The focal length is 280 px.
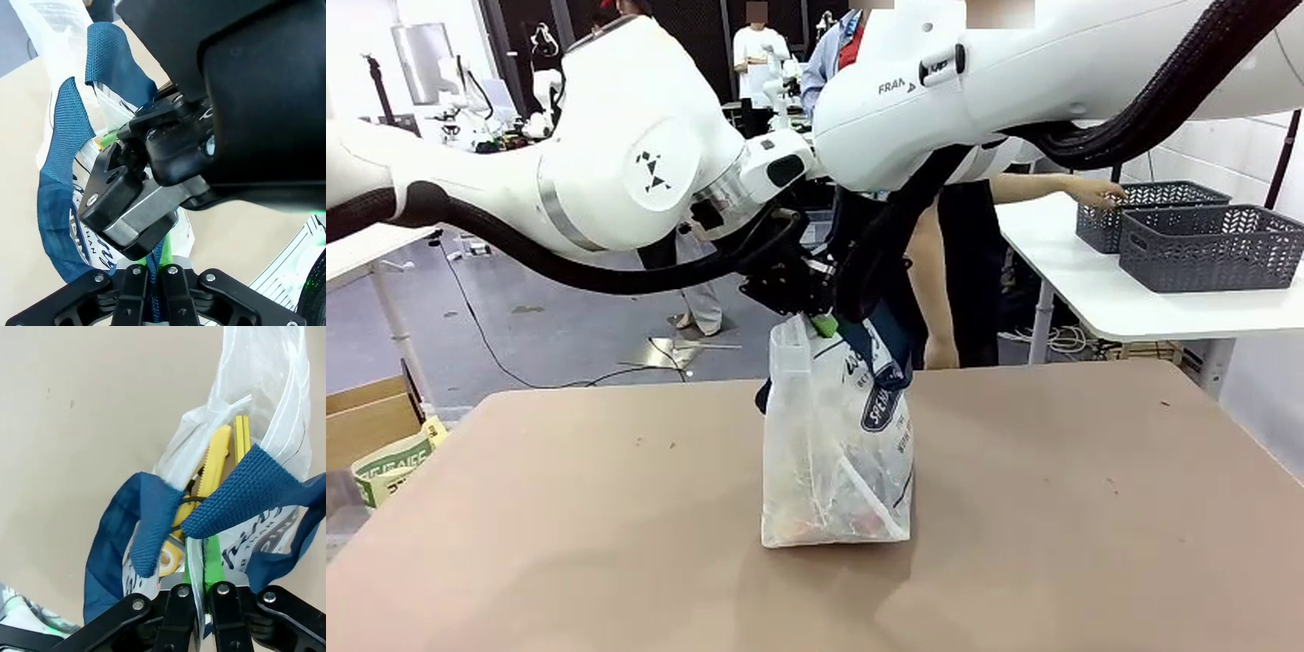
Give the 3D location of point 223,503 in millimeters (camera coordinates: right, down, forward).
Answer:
(24, 6, 111)

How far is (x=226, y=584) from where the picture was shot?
0.105 m

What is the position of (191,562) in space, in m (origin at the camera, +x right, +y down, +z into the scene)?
(0.012, 0.032, 0.117)

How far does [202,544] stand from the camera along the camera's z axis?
127 millimetres

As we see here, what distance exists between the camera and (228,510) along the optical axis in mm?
112

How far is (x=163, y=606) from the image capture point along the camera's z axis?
100 millimetres

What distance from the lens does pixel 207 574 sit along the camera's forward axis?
11.6 cm

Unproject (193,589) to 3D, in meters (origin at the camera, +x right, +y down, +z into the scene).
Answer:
(0.012, 0.040, 0.107)

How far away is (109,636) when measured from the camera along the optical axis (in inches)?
3.30

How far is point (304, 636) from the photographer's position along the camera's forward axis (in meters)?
0.076

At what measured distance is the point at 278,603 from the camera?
0.298 ft

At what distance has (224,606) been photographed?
3.61 inches
